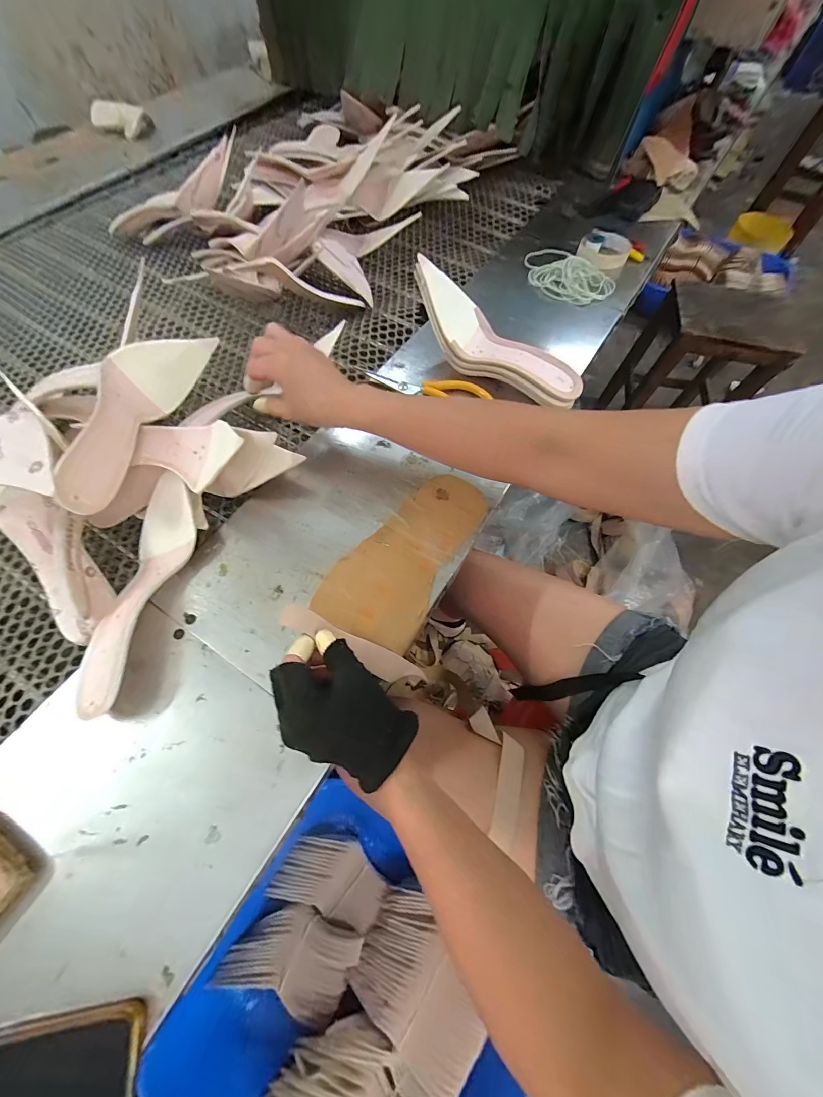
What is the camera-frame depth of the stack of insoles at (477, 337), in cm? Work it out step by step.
Edges: (414, 270), (579, 397)
Physical size across the view ≈ 26.7 cm
Size in the image = √((579 − 414)² + (397 − 270)²) = 208 px
Focal length ≈ 370 px
Distance from the camera = focal length × physical size / size in the image = 370 × 26.7 / 208 = 47.5 cm
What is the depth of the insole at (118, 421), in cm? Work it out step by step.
Edges: (208, 338), (80, 516)
Physical size across the view ≈ 22.9 cm
Size in the image = √((208 − 80)² + (516 − 338)²) = 219 px
Distance from the camera = focal length × physical size / size in the image = 370 × 22.9 / 219 = 38.7 cm
